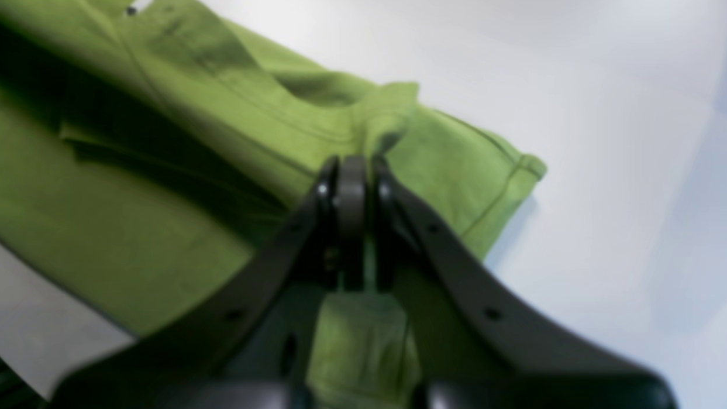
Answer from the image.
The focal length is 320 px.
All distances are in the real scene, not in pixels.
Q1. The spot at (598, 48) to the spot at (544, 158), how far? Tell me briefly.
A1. The distance is about 9.0cm.

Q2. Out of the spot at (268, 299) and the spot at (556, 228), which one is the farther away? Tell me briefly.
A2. The more distant is the spot at (556, 228).

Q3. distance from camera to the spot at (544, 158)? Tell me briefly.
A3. It's about 20.7cm away.

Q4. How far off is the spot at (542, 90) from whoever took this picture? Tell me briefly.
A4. It's 21.0cm away.

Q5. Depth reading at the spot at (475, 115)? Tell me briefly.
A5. The camera is 20.1cm from the spot at (475, 115).

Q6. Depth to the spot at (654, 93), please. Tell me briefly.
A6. Roughly 22.4cm.

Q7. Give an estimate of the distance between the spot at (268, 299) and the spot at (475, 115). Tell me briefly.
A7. Roughly 18.1cm in a straight line.

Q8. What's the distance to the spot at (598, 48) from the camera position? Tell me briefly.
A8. Maybe 21.9cm.

